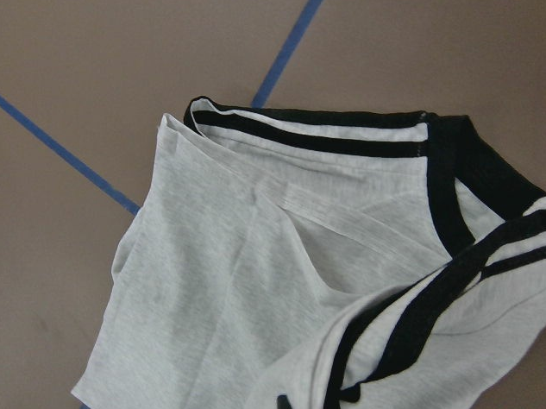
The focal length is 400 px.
Which has the larger distance to the camera, the surface at <500, 382> or the surface at <205, 339>? Tell me briefly. The farther one is the surface at <205, 339>.
Estimate the true distance between the surface at <500, 382> and the surface at <487, 150>. Tell me briefly. approx 15.5 centimetres
Camera distance of the surface at <487, 150>? Tell me briefly. I'd estimate 26.0 centimetres.
